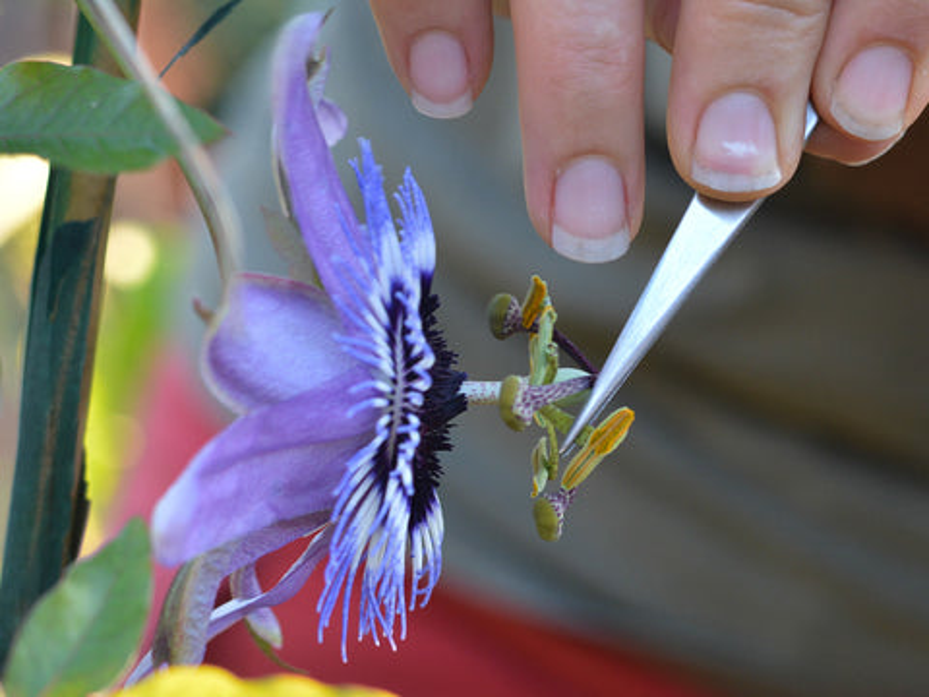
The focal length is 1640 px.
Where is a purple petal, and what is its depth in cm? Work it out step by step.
Position in the image: (312, 161)
Edge pixels: (287, 26), (337, 297)
Size in pixels = sqrt((337 - 287)^2 + (297 - 26)^2) = 276 px
True size ≈ 3.0 cm
Distance from the camera = focal length * true size / size in pixels = 1640 * 3.0 / 276 = 17.8 cm
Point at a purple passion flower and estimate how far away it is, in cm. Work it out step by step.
Position in the image: (316, 403)
Edge pixels: (275, 641), (322, 20)
Size in pixels = sqrt((322 - 275)^2 + (641 - 20)^2) = 623 px
True size ≈ 6.9 cm
Distance from the camera = focal length * true size / size in pixels = 1640 * 6.9 / 623 = 18.2 cm
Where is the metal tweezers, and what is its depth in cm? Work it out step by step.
Position in the image: (670, 287)
Edge pixels: (562, 450), (809, 105)
Size in pixels = sqrt((809 - 562)^2 + (450 - 105)^2) = 424 px
True size ≈ 5.3 cm
Distance from the camera = focal length * true size / size in pixels = 1640 * 5.3 / 424 = 20.5 cm
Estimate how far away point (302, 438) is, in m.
0.175
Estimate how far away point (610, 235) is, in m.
0.253
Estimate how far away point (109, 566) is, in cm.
15.3
